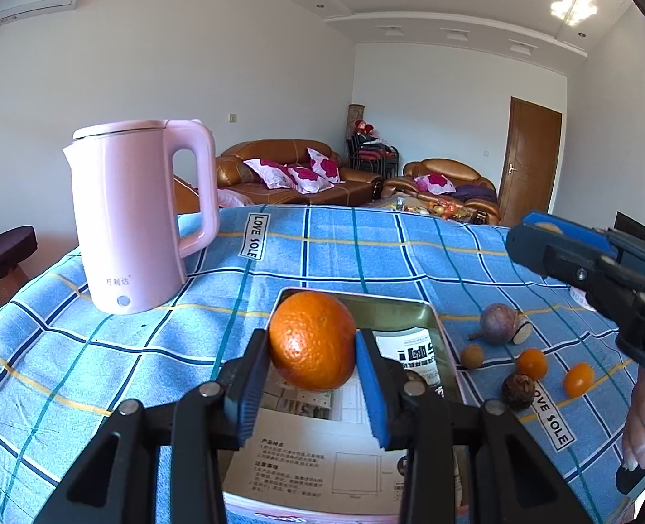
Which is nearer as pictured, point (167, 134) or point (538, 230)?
point (538, 230)

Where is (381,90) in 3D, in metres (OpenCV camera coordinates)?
(0.978, -2.787, 3.826)

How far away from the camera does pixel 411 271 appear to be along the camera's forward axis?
38.6 cm

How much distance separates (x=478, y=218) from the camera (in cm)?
283.1

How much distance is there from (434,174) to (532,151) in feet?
5.861

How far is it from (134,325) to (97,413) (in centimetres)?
12.3

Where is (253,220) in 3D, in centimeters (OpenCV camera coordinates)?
(-10.9, -6.6, 42.8)

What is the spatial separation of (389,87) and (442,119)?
100.1cm

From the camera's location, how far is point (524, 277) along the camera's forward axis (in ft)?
1.368

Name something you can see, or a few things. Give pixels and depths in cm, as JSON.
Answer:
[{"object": "purple fruit", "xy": [499, 324], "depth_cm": 24.7}, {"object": "pink kettle", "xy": [135, 219], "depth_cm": 24.5}, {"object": "blue checked cloth", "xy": [411, 247], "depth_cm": 42.6}, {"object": "open pink box", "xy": [434, 322], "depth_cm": 23.6}]

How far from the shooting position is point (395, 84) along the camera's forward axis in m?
3.679

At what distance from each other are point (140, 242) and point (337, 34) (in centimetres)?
460.7

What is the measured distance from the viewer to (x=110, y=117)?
4.520ft

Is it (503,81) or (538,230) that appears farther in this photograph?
(503,81)

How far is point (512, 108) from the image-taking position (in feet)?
9.635

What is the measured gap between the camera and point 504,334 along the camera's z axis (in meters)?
0.245

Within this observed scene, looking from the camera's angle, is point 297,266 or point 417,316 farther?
point 297,266

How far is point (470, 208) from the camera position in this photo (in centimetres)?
290.7
